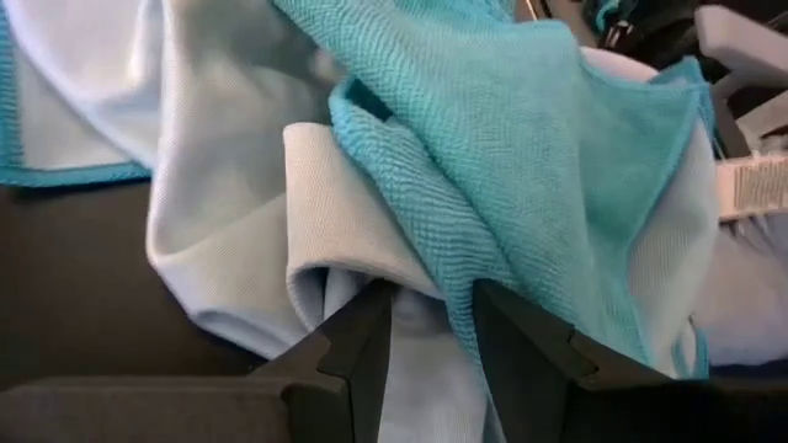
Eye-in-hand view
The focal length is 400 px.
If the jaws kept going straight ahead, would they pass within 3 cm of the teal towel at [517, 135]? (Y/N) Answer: N.
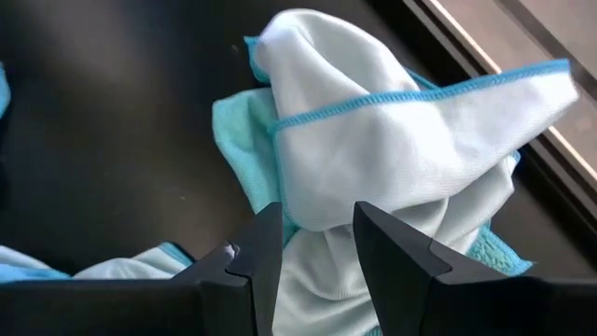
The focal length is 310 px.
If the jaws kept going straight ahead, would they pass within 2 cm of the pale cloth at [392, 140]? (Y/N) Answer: N.
